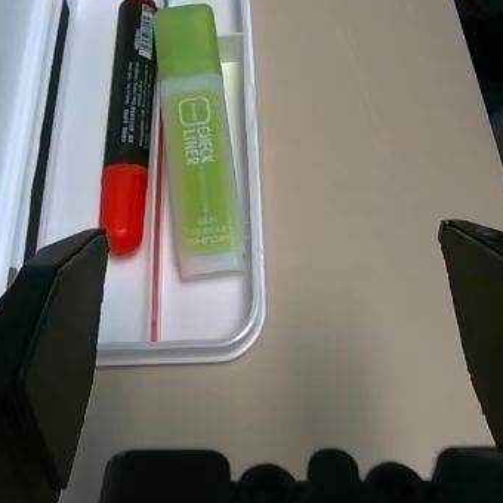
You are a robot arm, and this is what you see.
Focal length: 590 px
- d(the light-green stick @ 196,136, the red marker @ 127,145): 3 cm
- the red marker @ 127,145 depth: 23 cm
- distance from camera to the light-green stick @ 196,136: 23 cm
